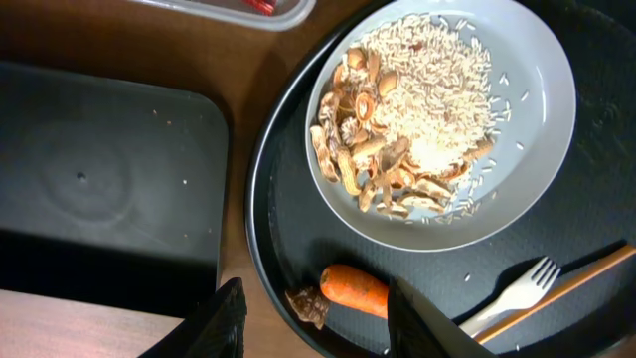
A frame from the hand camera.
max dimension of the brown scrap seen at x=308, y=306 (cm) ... 4
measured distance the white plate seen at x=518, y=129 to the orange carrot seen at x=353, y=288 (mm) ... 180
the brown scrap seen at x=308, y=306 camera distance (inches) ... 11
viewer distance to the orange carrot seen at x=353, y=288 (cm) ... 27
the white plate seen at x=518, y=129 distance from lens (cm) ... 24
